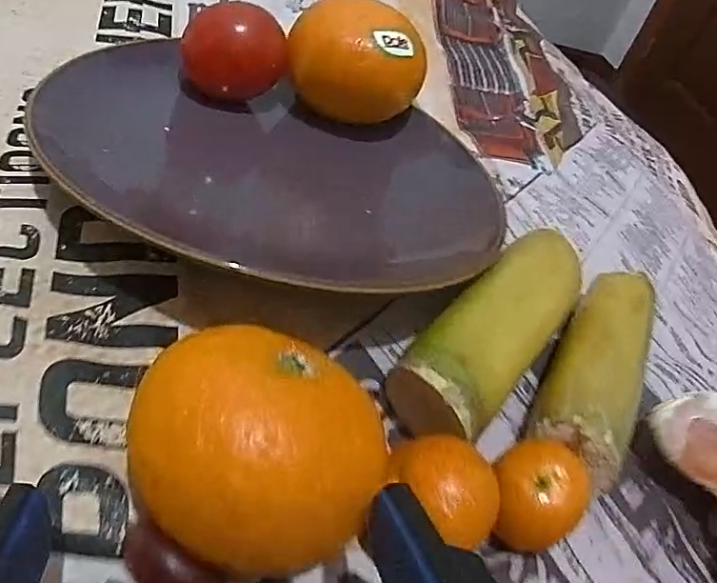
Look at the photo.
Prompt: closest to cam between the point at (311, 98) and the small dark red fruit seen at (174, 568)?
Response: the small dark red fruit seen at (174, 568)

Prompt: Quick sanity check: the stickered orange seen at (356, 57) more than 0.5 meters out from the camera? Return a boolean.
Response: false

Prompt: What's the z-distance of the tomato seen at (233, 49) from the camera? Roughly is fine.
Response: 24 centimeters

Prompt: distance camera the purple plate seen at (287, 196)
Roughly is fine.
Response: 22 centimeters

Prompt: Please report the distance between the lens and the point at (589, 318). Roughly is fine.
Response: 22 centimeters

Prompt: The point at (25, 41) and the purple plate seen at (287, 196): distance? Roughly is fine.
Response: 17 centimeters

